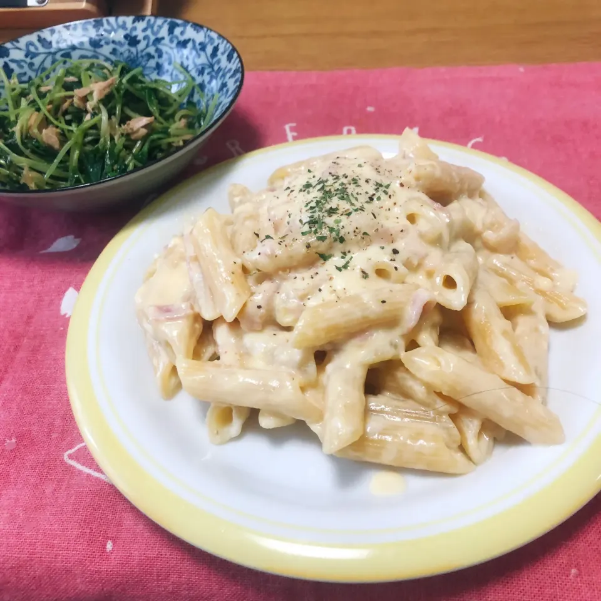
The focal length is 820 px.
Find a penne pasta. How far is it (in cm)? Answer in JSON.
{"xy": [364, 311], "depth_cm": 31.1}
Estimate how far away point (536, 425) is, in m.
0.296
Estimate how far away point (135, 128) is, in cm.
42.5
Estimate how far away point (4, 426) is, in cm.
34.3
